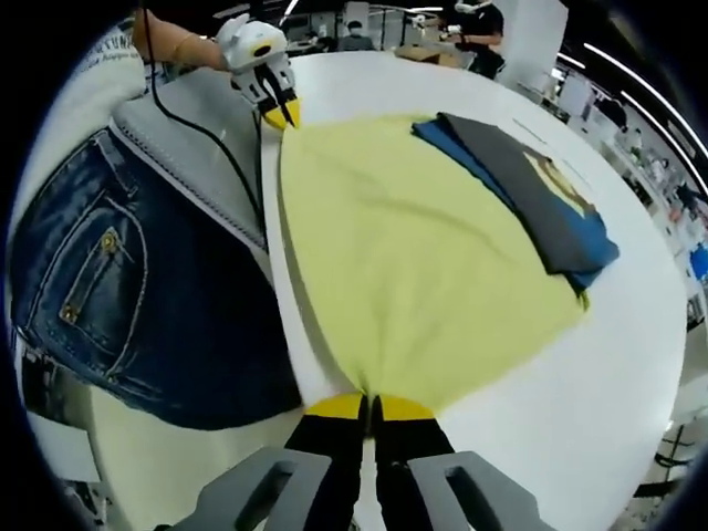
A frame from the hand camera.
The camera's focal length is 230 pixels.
Camera-wise, the point at (280, 120) or the point at (294, 370), which is closer?
Answer: point at (294, 370)
Camera-wise, the point at (417, 105) or the point at (331, 304), which is closer?
Answer: point at (331, 304)
Camera-wise, the point at (285, 103) or the point at (541, 222), which is closer?
Answer: point at (541, 222)
How far is the point at (343, 301) from where the picture was taken in m? Digits only.
Answer: 0.141
